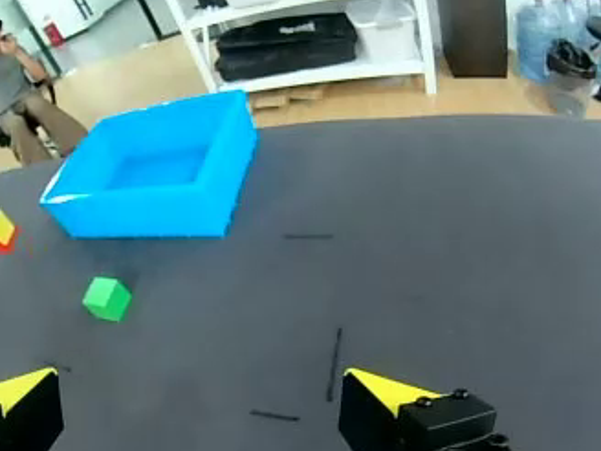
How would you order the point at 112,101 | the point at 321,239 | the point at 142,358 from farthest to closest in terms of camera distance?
the point at 112,101
the point at 321,239
the point at 142,358

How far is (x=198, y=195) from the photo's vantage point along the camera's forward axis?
1.086ft

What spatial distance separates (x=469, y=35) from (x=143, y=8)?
2.922 metres

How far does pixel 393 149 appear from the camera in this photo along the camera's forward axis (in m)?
0.412

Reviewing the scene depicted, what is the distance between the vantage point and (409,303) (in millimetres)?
289

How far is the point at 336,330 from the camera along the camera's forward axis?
0.942 feet

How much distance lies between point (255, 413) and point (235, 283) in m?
0.121

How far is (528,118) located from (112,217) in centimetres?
49.7

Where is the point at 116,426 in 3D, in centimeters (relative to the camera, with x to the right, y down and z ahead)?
(-14.2, 16.4, 25.7)

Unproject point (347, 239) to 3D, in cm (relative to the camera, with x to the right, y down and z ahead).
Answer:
(4.2, 1.2, 34.4)

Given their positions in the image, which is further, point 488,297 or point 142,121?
point 142,121

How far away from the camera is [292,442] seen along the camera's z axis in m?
0.234

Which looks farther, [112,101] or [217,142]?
[112,101]

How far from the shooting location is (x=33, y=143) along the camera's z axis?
175.9 cm

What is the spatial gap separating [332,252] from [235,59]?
1.741 meters

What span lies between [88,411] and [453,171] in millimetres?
409

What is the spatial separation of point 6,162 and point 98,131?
116.70 inches

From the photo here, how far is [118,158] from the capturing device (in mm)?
505

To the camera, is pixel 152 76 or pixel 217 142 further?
pixel 152 76

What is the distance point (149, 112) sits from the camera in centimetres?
45.4

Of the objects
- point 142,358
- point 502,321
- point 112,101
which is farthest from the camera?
point 112,101

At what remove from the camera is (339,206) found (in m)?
0.373

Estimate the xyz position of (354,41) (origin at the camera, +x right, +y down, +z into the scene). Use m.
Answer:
(0.300, -0.887, 1.736)
